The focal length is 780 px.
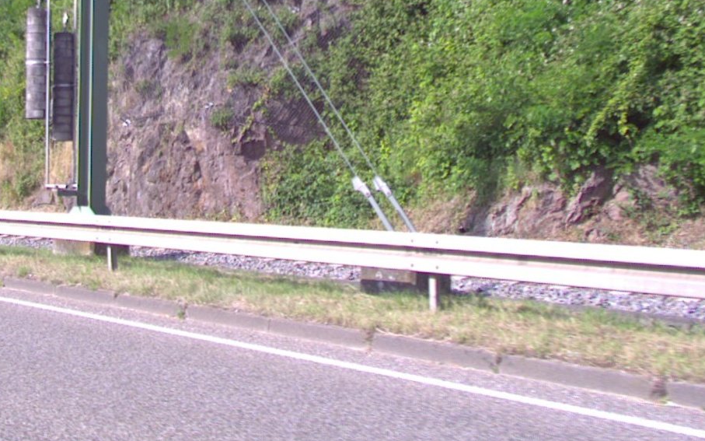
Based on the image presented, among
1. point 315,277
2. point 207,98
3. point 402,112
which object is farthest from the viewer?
point 207,98

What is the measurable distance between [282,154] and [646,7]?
8347mm

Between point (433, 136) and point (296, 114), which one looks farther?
point (296, 114)

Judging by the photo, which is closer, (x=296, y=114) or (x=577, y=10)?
(x=577, y=10)

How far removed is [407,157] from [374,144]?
1225 millimetres

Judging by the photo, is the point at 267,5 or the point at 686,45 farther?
the point at 267,5

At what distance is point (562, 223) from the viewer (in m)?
14.2

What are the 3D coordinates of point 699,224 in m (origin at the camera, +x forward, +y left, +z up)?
(13.53, -5.35, -0.01)

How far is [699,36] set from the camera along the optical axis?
528 inches

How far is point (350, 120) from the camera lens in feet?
59.8

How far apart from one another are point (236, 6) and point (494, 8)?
21.3 ft

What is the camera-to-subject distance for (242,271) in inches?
380

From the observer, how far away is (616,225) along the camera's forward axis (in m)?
13.9

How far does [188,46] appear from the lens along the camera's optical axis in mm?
19717

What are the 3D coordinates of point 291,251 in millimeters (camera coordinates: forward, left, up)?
(7189, 572, -281)

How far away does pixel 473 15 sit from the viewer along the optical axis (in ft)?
57.2

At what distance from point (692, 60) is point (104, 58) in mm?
9263

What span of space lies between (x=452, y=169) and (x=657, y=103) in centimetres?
389

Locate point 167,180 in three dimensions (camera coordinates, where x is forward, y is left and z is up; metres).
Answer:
(19.06, 4.64, 0.95)

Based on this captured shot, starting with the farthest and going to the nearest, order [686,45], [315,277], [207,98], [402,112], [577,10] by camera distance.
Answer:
[207,98] > [402,112] > [577,10] > [686,45] > [315,277]

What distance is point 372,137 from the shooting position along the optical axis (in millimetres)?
17841

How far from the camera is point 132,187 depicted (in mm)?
19170

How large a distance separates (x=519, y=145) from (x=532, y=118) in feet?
3.84
